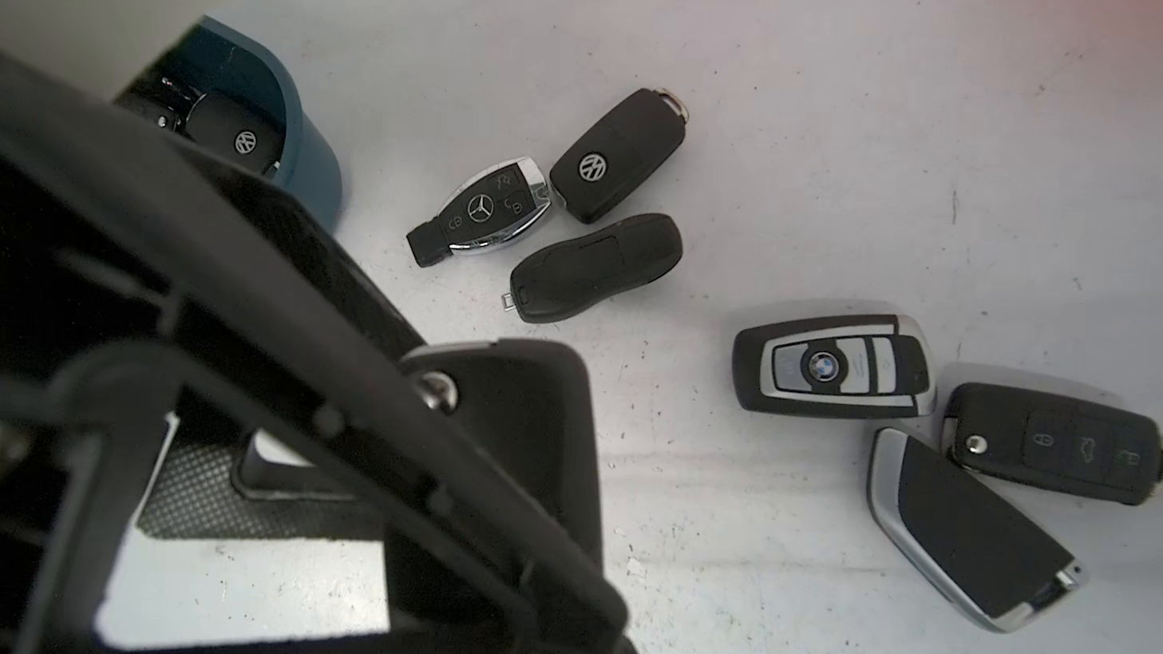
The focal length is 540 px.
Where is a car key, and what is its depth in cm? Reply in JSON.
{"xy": [1037, 438], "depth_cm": 20.1}
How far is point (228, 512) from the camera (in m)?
0.111
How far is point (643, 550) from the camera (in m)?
0.240
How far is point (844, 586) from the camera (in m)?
0.221
